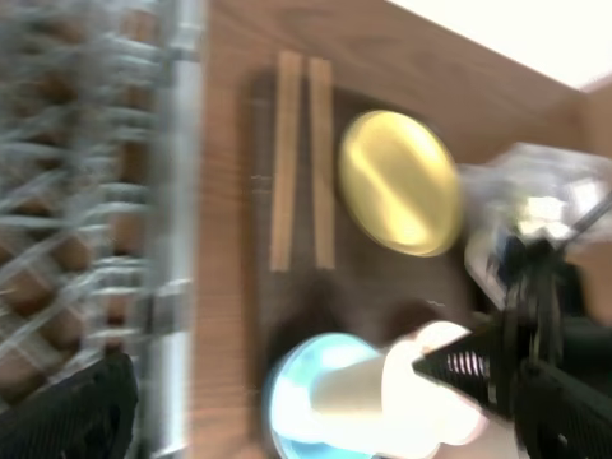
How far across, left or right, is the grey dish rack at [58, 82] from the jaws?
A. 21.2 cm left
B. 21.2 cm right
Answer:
A
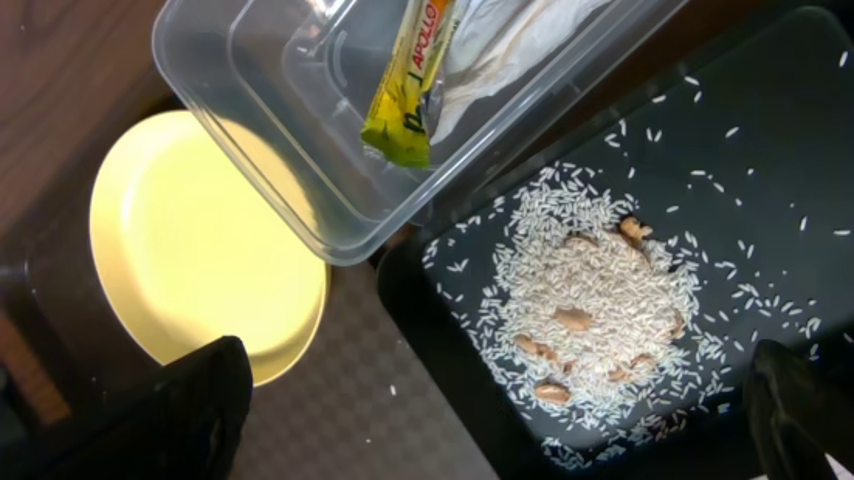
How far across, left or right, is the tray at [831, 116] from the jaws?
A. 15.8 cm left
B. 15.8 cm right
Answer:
B
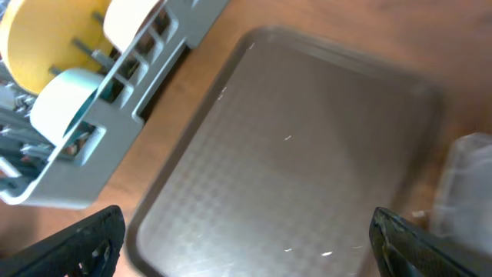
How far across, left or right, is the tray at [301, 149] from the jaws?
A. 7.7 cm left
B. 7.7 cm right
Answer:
B
